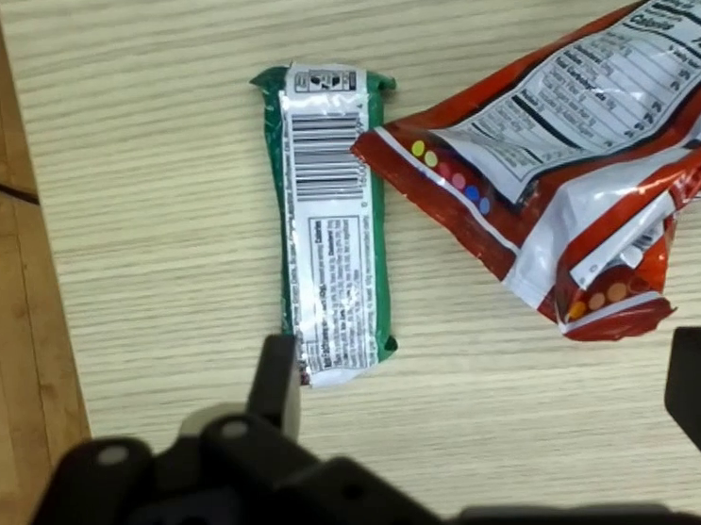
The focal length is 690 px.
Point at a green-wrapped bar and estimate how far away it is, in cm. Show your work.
Pixel: (331, 223)
Edges: (321, 65), (359, 374)
Size in pixels = √((359 - 321)² + (374 - 65)²) = 311 px
Physical size ≈ 12.2 cm
Depth = focal length × physical size / size in pixels = 690 × 12.2 / 311 = 27.1 cm
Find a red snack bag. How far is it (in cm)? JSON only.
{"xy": [592, 129], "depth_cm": 22.0}
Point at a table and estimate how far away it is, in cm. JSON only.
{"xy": [178, 233], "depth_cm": 28.5}
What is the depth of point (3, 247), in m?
1.035
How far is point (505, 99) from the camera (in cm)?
24.2
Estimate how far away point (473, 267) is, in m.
0.285
